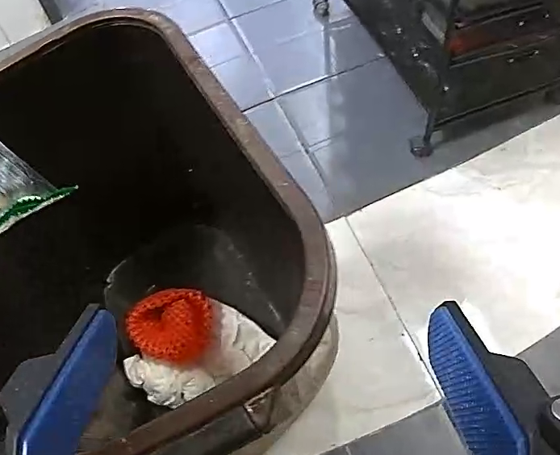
Estimate the true distance between the spot at pixel (258, 260) and the spot at pixel (412, 181). Answer: 43.0 centimeters
What's the camera's distance to the spot at pixel (447, 27)? Answer: 63.1 centimeters
How far would I have to move to get from the spot at pixel (64, 48) to the spot at pixel (447, 27) in a straight line? Answer: 51.9 centimeters
Answer this for the image: the spot at pixel (470, 58) closer to the camera than the spot at pixel (175, 222)? Answer yes or no. Answer: No
Could you figure out which of the spot at pixel (64, 48) and the spot at pixel (454, 451) is farther away? Answer: The spot at pixel (454, 451)
Estimate how far from the lens the spot at pixel (412, 181) is. Answer: 84.6 centimeters
